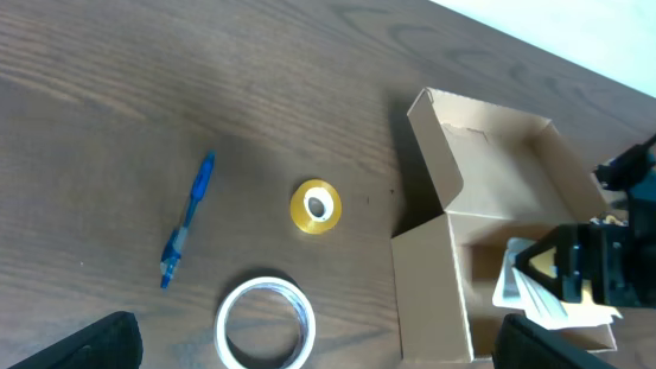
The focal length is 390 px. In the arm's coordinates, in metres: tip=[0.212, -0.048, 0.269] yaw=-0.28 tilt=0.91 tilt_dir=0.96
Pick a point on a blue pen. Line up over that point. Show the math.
Blue pen: at (171, 254)
Going straight down, the gripper lands at: (189, 346)
Gap right in the picture ≈ -0.027 m
Gap up in the picture ≈ 0.079 m
Picture right, in the arm's axes = (cos(yaw), sin(yaw)) = (cos(-0.28), sin(-0.28)) = (0.961, -0.276)
Picture up, in the arm's axes = (-sin(yaw), cos(yaw)) = (0.276, 0.961)
Move = gap right × picture right + gap up × picture up = -0.027 × (0.961, -0.276) + 0.079 × (0.276, 0.961) = (-0.004, 0.083) m
Goal = tip + move = (0.212, -0.048) + (-0.004, 0.083) = (0.208, 0.035) m
Length of the move = √((-0.004)² + 0.083²) = 0.083 m
Lined up to begin with (within 0.02 m)? 0.083 ≥ 0.02, so no
